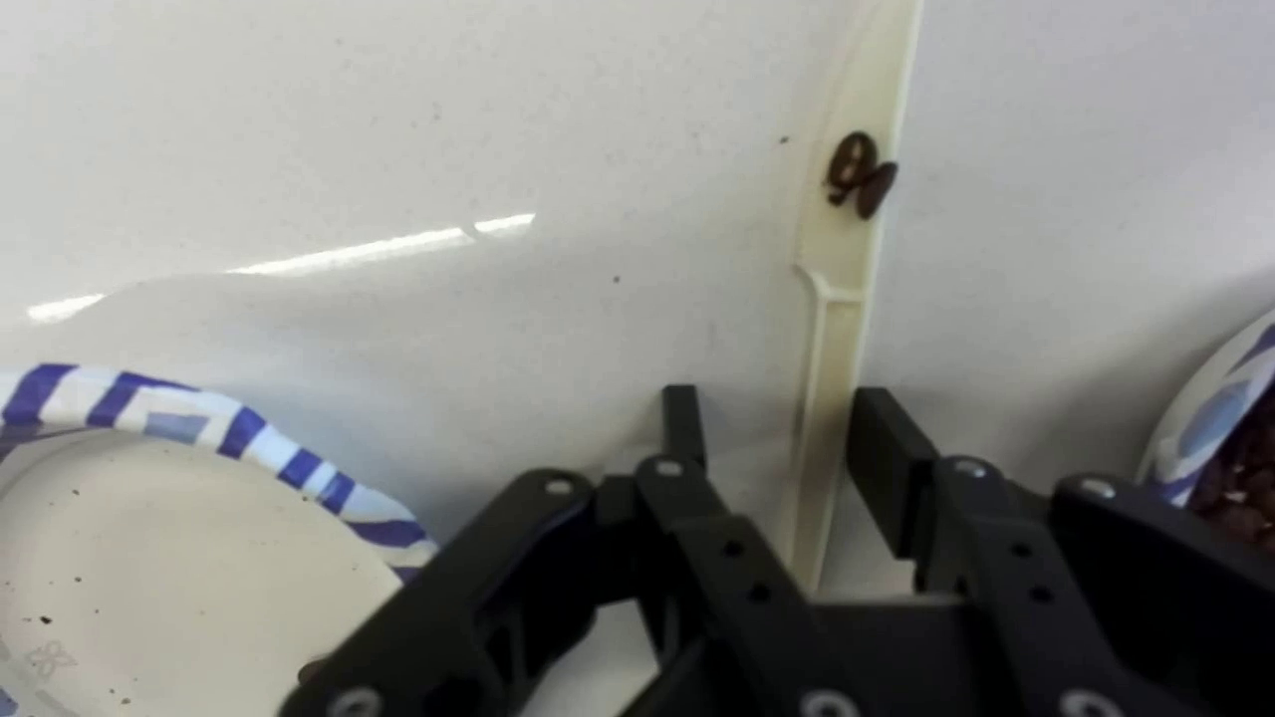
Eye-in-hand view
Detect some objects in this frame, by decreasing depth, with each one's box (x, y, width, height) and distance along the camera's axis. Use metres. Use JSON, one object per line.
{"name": "white paper bowl", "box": [0, 364, 434, 353], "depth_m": 0.174}
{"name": "brown bean", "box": [1187, 461, 41, 51], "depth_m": 0.170}
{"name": "brown bean", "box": [1214, 421, 42, 52], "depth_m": 0.168}
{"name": "brown bean", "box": [856, 162, 41, 58], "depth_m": 0.149}
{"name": "brown bean", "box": [826, 131, 52, 61], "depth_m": 0.148}
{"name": "white paper bowl", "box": [1138, 311, 137, 196], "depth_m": 0.133}

